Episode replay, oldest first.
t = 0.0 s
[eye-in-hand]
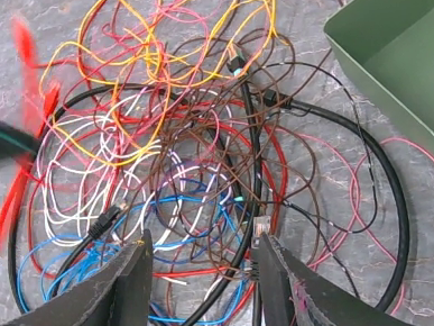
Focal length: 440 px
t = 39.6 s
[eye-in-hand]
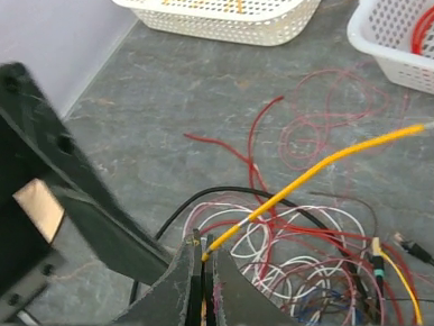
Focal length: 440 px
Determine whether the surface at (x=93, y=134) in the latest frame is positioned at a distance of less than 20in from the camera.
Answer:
No
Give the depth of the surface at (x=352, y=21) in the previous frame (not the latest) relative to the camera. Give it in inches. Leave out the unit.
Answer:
11.6
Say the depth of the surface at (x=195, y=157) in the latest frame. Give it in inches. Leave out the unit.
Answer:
24.4
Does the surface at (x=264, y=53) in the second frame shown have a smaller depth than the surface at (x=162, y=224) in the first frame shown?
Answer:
No
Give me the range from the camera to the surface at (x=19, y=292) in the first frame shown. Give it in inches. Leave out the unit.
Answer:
16.5
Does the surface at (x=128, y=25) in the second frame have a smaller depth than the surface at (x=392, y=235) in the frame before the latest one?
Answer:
No
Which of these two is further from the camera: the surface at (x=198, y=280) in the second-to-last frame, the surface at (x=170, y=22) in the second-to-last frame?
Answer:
surface at (x=170, y=22) in the second-to-last frame
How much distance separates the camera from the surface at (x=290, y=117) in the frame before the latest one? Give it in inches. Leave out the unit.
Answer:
13.8
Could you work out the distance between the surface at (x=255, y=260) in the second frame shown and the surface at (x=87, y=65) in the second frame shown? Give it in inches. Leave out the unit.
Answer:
19.7
